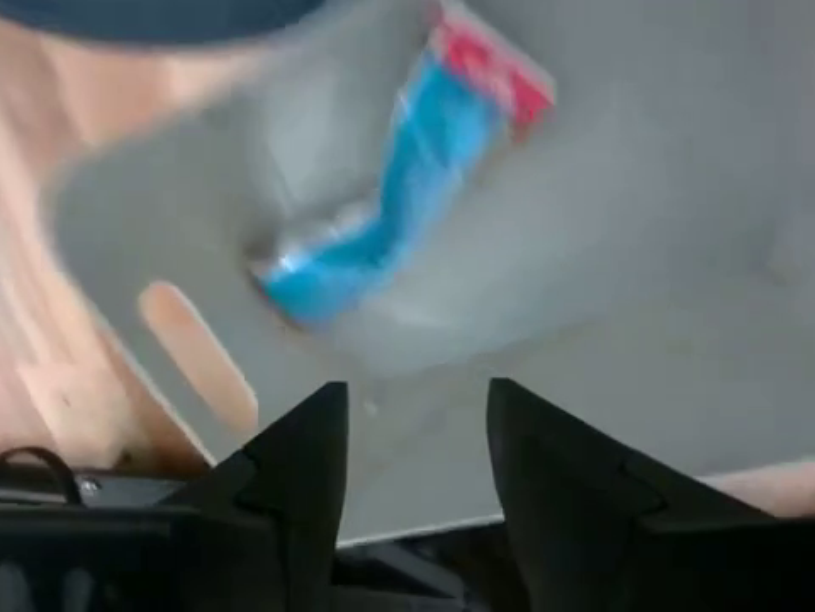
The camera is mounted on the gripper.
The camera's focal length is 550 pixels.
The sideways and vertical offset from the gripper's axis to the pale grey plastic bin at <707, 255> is 0.103 metres to the right and 0.010 metres up.
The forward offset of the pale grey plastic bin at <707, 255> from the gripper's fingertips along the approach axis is 0.083 metres.
